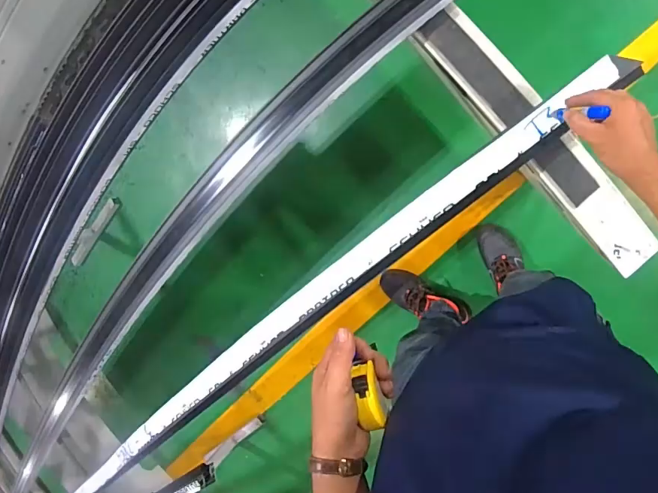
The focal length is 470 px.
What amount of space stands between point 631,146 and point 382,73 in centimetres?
112.1

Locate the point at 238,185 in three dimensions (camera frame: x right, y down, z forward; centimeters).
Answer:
(-16.2, -10.2, 80.3)

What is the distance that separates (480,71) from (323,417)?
550mm

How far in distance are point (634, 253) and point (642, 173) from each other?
295 mm

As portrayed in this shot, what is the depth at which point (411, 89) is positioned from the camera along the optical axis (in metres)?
1.41

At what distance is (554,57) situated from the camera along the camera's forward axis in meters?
1.24

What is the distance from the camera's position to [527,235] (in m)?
1.41

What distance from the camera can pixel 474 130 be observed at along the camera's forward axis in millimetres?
1390

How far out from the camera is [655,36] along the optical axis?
3.672ft

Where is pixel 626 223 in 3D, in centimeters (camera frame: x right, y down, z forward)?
(46.4, -3.2, 62.1)

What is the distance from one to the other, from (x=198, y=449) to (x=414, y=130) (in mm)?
1864

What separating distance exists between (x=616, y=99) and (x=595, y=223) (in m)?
0.26

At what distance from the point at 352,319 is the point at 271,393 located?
515 mm

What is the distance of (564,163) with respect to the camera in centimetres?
65.0

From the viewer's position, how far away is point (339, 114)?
149.5 cm

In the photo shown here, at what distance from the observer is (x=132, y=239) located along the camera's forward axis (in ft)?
6.80

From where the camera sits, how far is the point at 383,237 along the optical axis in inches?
26.55

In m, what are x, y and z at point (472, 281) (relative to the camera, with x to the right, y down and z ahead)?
(0.467, 0.118, 1.468)
